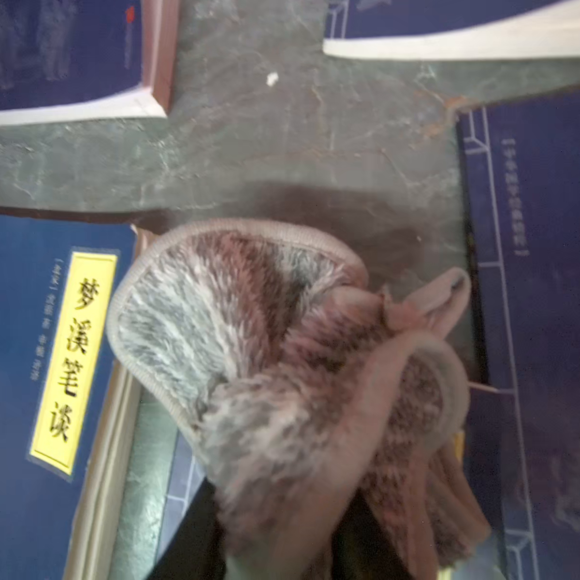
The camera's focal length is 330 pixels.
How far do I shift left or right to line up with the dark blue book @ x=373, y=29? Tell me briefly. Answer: About 4.5 cm to the right.
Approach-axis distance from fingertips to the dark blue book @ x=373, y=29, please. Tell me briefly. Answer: About 13.5 cm along the axis.
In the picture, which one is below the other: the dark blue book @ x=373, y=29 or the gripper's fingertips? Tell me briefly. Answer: The gripper's fingertips appear below the dark blue book @ x=373, y=29 in the picture.
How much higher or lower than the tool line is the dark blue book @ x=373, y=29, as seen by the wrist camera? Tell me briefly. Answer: Shift 12.2 cm up to line up.
